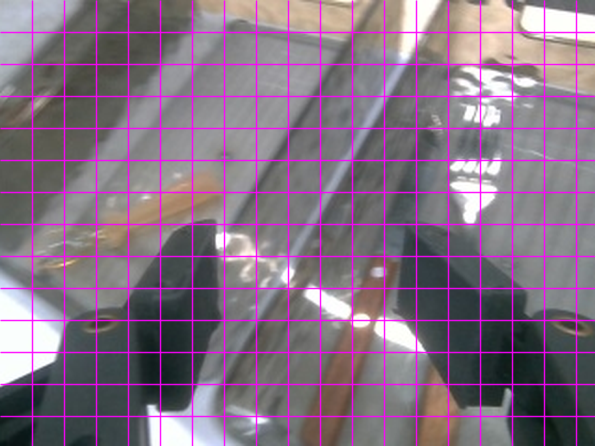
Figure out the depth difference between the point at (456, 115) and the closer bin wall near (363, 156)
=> about 0.083 m
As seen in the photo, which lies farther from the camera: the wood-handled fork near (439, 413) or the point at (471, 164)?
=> the point at (471, 164)
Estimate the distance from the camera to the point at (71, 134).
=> about 0.252 m
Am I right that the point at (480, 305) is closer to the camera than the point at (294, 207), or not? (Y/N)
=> Y
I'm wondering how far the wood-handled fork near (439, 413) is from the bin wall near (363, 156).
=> about 0.120 m
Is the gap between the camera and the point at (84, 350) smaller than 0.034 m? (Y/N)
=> N
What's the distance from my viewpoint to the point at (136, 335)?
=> about 0.064 m
